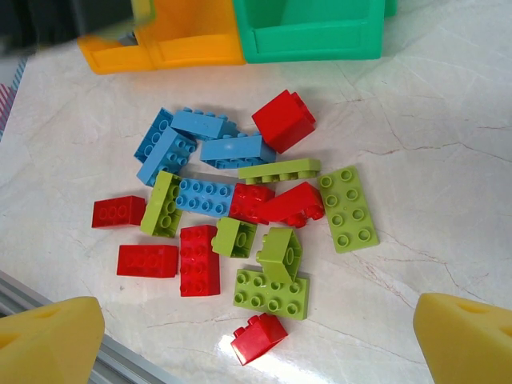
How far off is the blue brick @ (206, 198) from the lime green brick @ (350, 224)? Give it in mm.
133 millimeters.
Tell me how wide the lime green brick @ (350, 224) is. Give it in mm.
31 millimeters.
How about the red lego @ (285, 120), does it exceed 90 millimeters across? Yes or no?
No.
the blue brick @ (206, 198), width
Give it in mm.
30 millimeters.
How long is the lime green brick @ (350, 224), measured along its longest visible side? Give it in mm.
62 millimeters.
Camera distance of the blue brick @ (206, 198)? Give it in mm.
298 millimeters.
